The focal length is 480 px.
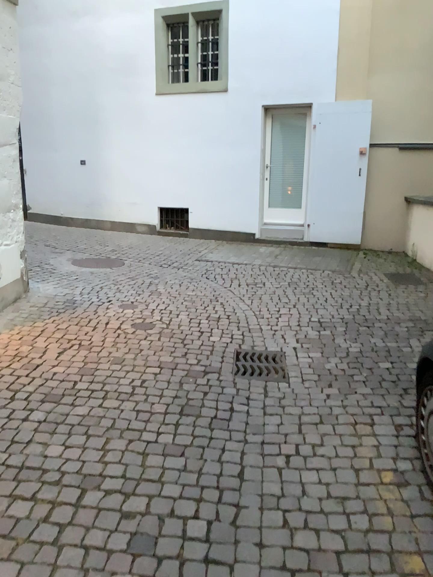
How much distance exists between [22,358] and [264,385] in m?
1.71

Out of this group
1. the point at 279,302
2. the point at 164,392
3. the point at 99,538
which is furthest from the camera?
the point at 279,302

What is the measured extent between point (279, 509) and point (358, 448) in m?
0.62

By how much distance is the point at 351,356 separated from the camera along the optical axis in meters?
3.66

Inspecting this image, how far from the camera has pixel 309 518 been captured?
1.94m

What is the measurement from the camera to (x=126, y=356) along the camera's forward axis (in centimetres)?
355

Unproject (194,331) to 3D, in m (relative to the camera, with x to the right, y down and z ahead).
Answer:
(-0.19, 0.42, 4.13)

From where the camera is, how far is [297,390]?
3117 mm

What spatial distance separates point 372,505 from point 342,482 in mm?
174

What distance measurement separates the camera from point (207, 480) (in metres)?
2.18

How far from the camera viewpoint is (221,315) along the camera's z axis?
14.9ft

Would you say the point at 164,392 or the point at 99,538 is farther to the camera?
the point at 164,392

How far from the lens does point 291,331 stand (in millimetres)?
4195

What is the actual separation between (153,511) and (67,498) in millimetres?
367

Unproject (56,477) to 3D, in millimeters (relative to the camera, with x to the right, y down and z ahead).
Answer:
(-707, 870, 2131)

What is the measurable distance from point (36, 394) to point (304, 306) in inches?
110

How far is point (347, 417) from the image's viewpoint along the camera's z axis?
274 centimetres

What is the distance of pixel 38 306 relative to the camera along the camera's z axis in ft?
14.8

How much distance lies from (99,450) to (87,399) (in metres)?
0.56

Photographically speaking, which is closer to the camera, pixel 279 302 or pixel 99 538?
pixel 99 538

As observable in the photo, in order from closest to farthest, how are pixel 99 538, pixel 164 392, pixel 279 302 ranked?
pixel 99 538, pixel 164 392, pixel 279 302

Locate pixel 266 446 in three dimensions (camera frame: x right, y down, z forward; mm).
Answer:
(260, 844, 2465)
